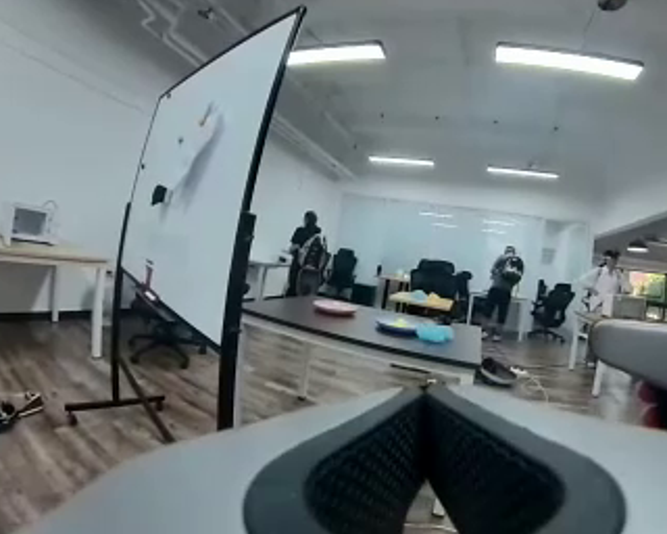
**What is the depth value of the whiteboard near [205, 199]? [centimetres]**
It's about 85.9 centimetres away.

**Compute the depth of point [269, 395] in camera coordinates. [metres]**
That's 2.342 metres.

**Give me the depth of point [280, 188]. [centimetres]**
Around 523.8 centimetres.

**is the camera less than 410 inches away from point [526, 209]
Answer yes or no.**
yes

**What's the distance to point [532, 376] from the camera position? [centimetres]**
Roughly 282.7 centimetres from the viewpoint.

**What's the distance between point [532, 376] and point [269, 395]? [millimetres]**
approx 2592 millimetres

